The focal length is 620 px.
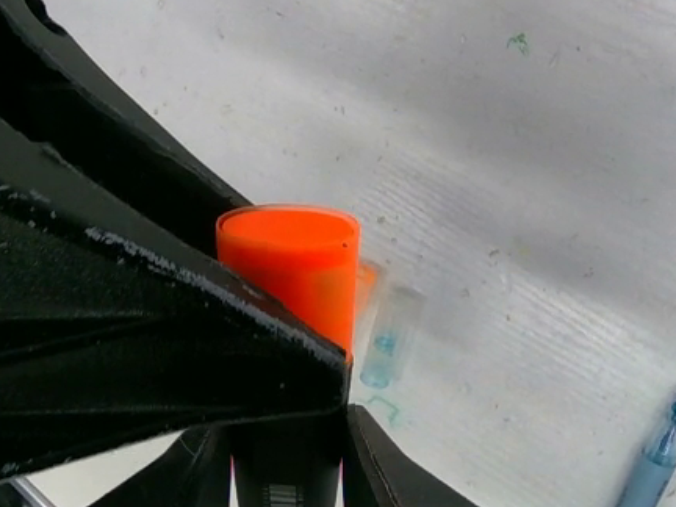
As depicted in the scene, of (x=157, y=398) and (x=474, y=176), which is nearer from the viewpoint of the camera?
(x=157, y=398)

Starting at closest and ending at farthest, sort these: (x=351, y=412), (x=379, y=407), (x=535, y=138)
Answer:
(x=351, y=412) < (x=535, y=138) < (x=379, y=407)

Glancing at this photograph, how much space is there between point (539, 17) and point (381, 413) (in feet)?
0.521

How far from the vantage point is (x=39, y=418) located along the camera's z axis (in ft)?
0.314

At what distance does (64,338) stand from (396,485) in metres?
0.055

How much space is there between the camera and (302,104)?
0.802 ft

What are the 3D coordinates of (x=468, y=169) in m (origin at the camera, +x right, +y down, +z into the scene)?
(0.045, -0.029, 0.220)

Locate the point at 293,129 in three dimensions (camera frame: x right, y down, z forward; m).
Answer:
(-0.018, -0.049, 0.249)

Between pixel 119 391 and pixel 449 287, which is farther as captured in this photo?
pixel 449 287

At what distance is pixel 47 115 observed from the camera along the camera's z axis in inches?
4.10

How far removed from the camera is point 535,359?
223 mm

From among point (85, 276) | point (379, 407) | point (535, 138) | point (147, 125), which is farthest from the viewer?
point (379, 407)

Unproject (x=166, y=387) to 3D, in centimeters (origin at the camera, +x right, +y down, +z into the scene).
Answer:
(-2.8, 2.2, 9.8)

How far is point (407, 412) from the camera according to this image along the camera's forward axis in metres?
0.253

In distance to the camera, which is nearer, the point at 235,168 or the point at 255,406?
the point at 255,406

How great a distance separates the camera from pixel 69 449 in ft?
0.312

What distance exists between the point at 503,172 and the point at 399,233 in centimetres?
4.4

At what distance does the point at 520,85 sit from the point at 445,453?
0.142m

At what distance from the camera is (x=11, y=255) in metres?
0.081

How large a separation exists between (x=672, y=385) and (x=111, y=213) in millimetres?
191

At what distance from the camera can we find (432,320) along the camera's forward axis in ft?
0.783

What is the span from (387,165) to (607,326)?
3.73 inches

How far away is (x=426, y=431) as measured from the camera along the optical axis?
0.821ft
